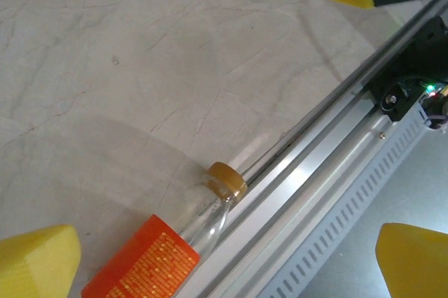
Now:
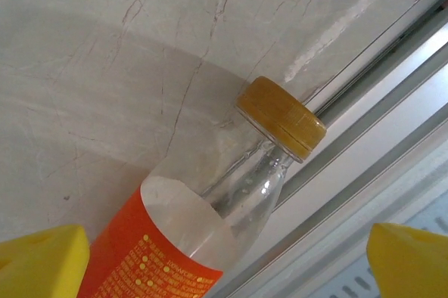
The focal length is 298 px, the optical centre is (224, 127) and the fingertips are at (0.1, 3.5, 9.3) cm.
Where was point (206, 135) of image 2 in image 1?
[182, 194]
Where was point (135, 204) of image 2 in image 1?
[154, 219]
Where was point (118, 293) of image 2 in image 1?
[145, 266]
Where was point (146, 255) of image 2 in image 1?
[164, 242]
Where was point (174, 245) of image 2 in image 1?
[179, 235]
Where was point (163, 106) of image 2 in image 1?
[162, 176]
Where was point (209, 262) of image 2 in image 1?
[194, 249]
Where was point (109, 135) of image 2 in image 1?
[128, 191]
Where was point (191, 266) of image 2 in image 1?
[187, 248]
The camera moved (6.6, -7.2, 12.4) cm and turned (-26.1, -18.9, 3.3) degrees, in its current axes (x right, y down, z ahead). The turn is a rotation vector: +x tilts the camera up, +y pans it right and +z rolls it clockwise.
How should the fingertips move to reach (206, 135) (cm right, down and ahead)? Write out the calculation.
Same point in image 1: (182, 194)
Lens distortion: small
Without the rotation = (182, 194) rotated by (26.1, 18.9, -3.3) degrees = (283, 54)
Parallax in y = 54 − 135 = -81 px
Pixels from centre = 54 − 127 = -73 px
Depth = (focal length × move down − pixels from centre × move ahead) ÷ parallax = (298 × (-7.2) − (-73) × 12.4) ÷ (-81) = (-2145.6 − (-905.2)) ÷ (-81) = -1240.4 ÷ (-81) = 15.3 cm
Right of the camera = (x − centre x) × depth ÷ focal length = (206 − 224) × 15.3 ÷ 298 = -0.9 cm
Down from the camera = (y − centre y) × depth ÷ focal length = (135 − 127) × 15.3 ÷ 298 = 0.4 cm
From the fingertips = (right, down, depth) − fingertips = (-0.9, 0.4, 15.3) − (0.1, 3.5, 9.3) = (-1.0, -3.1, 6.0) cm
If I closed now, would that point be between the fingertips? no
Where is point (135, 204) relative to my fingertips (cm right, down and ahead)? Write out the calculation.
Same point in image 1: (154, 219)
Lens distortion: small
Without the rotation = (154, 219) rotated by (26.1, 18.9, -3.3) degrees = (257, 79)
Parallax in y = 79 − 204 = -125 px
Pixels from centre = 79 − 127 = -48 px
Depth = (focal length × move down − pixels from centre × move ahead) ÷ parallax = (298 × (-7.2) − (-48) × 12.4) ÷ (-125) = (-2145.6 − (-595.2)) ÷ (-125) = -1550.4 ÷ (-125) = 12.4 cm
Right of the camera = (x − centre x) × depth ÷ focal length = (135 − 224) × 12.4 ÷ 298 = -3.7 cm
Down from the camera = (y − centre y) × depth ÷ focal length = (204 − 127) × 12.4 ÷ 298 = 3.2 cm
From the fingertips = (right, down, depth) − fingertips = (-3.7, 3.2, 12.4) − (0.1, 3.5, 9.3) = (-3.8, -0.3, 3.1) cm
If I closed now, would that point be between the fingertips? no
